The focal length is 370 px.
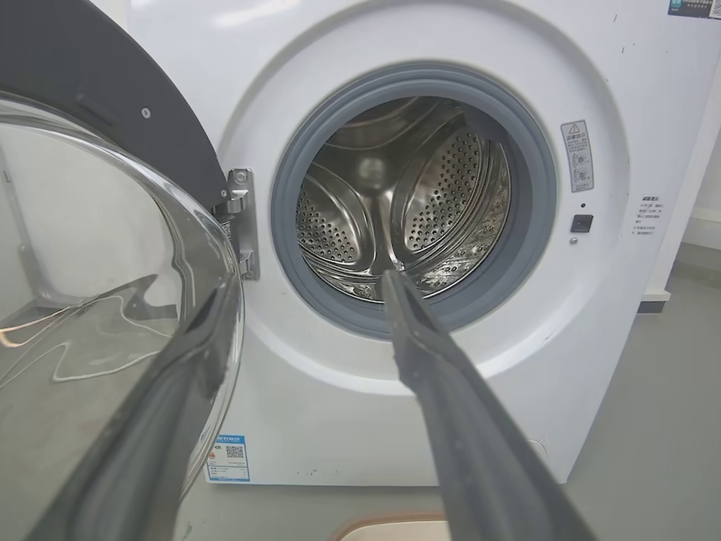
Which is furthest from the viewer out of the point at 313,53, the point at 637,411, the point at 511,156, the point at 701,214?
the point at 701,214

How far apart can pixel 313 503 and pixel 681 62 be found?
2.515 feet

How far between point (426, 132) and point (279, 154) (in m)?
0.454

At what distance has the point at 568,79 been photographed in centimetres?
40.1

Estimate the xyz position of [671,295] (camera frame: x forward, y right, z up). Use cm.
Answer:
(134.5, 105.8, -8.5)

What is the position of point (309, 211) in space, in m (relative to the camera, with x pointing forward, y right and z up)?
(0.826, -0.116, 0.133)

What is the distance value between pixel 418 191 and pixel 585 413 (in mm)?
501

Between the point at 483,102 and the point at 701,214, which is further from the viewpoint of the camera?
the point at 701,214

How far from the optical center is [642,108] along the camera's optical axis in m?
0.404

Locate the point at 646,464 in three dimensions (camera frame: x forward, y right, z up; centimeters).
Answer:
(74.2, 53.9, -36.8)

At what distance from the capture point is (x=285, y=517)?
600 millimetres

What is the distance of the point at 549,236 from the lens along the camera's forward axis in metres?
0.481

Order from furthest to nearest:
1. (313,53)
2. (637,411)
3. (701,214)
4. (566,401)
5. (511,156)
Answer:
(701,214), (637,411), (566,401), (511,156), (313,53)

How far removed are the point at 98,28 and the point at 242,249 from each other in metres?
0.265

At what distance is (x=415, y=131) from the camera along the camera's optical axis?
77.3cm

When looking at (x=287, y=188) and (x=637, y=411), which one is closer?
(x=287, y=188)

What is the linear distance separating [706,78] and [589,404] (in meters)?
0.442

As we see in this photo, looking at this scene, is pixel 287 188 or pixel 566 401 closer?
pixel 287 188

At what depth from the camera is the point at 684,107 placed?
0.407 m

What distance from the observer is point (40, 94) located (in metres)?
0.192

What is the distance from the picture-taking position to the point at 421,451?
60.4cm

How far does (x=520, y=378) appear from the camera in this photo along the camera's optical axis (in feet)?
1.799

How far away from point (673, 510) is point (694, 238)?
4.213ft
